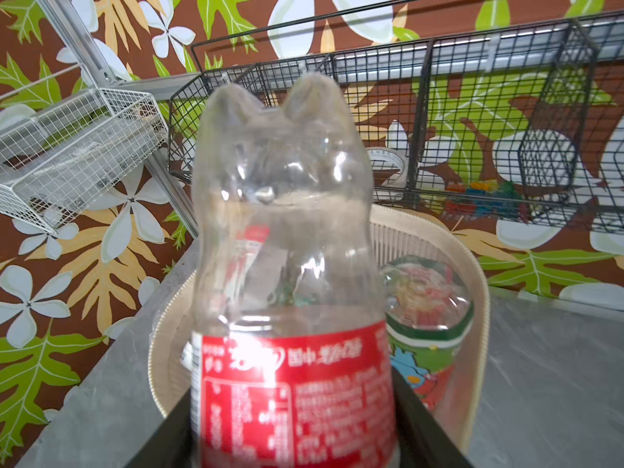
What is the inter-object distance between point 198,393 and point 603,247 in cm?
57.4

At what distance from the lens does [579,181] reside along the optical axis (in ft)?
1.209

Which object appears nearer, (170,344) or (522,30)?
(170,344)

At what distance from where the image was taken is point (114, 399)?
49.4 centimetres

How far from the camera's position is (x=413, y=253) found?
285mm

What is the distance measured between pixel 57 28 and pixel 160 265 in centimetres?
51.1

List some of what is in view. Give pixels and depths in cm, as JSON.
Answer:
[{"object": "bin", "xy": [479, 291], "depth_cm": 20.7}, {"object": "red label", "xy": [295, 398], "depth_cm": 5.6}]

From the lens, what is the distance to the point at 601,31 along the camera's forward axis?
0.246m

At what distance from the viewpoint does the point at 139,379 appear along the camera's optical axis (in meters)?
0.512

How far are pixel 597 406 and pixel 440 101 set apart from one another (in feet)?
1.450

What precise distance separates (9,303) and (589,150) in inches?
35.52

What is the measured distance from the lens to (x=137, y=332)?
0.586m

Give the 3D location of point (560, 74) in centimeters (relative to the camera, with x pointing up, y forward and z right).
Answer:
(14.6, 27.6, 24.3)

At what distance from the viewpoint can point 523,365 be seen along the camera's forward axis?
17.03 inches

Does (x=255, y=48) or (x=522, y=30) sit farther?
(x=255, y=48)

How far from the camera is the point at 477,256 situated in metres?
0.509

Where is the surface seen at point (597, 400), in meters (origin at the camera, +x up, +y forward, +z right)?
(-0.214, 0.392, 0.391)

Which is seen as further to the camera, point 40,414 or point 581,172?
point 40,414
